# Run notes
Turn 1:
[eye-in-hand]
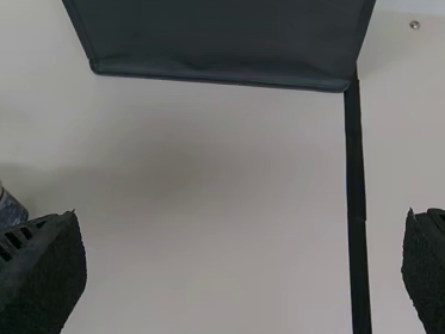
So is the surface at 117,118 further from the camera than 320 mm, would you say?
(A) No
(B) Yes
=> B
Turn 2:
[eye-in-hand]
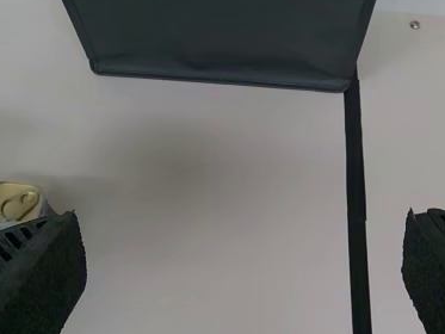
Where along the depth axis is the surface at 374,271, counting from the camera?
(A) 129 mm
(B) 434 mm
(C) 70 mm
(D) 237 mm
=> B
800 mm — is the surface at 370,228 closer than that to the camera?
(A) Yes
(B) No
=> A
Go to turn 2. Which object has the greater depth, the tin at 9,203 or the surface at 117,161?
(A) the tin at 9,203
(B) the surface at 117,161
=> B
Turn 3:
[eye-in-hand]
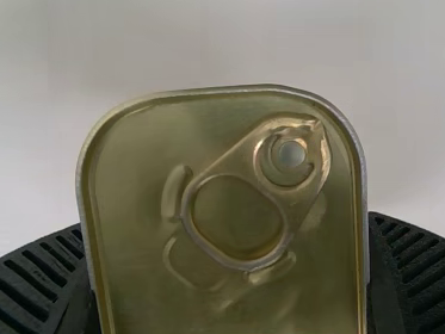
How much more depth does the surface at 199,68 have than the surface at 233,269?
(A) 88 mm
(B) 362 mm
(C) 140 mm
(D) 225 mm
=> C
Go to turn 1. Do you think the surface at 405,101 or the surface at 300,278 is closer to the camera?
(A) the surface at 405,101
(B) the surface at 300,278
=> B
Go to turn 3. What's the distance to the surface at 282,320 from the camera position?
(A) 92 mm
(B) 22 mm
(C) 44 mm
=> A
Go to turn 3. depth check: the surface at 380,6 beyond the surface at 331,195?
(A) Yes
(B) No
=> A
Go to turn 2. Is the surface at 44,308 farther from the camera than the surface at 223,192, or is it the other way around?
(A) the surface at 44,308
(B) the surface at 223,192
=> B
